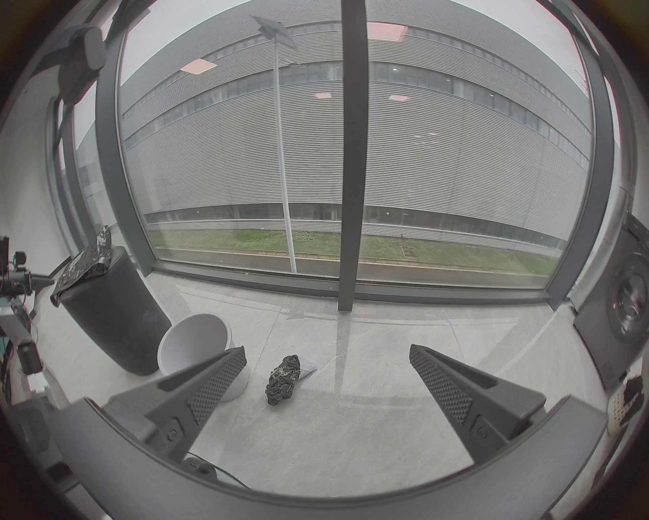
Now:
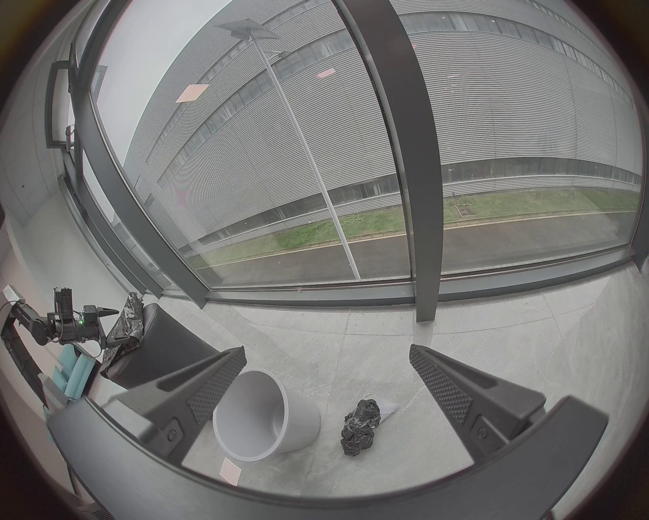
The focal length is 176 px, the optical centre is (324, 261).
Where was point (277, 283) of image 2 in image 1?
[228, 264]
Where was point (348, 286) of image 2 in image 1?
[287, 277]
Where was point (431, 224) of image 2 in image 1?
[353, 231]
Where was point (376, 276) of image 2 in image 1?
[312, 272]
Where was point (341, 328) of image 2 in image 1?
[277, 307]
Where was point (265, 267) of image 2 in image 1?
[222, 246]
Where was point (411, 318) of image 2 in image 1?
[334, 307]
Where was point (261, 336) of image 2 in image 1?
[203, 307]
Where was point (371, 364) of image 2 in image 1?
[297, 335]
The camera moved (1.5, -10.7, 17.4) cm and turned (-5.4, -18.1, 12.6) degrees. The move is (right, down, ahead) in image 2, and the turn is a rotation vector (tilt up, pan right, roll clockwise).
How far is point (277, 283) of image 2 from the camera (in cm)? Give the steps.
Same point in image 1: (228, 264)
Lens distortion: too large to triangulate
Estimated depth ≈ 91.0 cm
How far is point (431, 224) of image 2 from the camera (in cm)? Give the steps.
Same point in image 1: (353, 231)
Lens distortion: too large to triangulate
Estimated depth ≈ 31.5 cm
